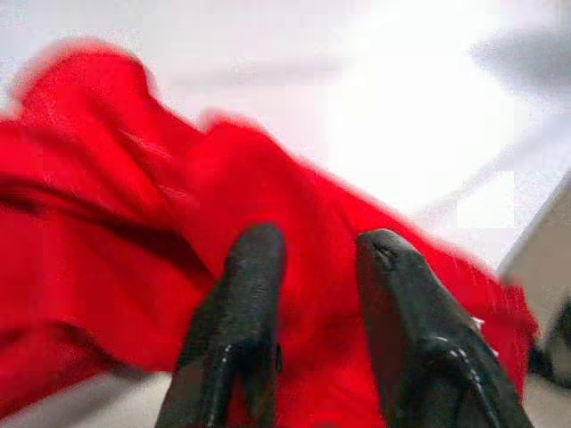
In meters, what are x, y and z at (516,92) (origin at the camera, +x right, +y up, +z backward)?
(0.162, 0.088, -0.255)

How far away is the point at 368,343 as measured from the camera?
8.0 centimetres

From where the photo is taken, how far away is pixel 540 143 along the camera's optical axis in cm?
23.3

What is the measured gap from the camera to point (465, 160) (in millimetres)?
236

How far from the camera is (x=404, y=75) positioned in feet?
0.925

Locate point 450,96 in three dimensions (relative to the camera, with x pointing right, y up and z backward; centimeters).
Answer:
(11.9, 8.7, -26.4)

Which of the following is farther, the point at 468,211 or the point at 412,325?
the point at 468,211

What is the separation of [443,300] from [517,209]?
187mm

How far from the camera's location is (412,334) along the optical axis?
60 millimetres

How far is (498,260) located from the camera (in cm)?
20.3

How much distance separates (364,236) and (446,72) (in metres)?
0.242

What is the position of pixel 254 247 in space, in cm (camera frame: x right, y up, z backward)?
(-0.7, -0.7, -7.9)

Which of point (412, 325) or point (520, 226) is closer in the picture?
point (412, 325)

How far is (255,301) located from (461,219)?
0.189 m

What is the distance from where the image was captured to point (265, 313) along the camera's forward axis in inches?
2.49

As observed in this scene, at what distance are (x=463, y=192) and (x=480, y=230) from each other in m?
0.027

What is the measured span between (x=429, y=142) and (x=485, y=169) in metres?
0.040

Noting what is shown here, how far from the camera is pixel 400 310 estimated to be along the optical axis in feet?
0.210

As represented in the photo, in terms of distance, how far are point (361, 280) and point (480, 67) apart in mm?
259

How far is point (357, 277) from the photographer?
0.092 metres
